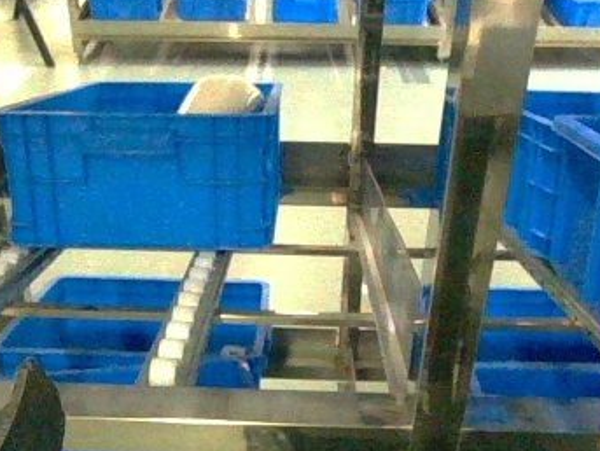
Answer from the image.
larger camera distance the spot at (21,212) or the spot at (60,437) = spot at (21,212)
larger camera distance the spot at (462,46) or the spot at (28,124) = spot at (28,124)
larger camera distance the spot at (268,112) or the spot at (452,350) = spot at (268,112)
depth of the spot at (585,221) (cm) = 71.5
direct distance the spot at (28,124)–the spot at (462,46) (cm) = 56.5
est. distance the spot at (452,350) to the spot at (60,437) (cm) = 41.5
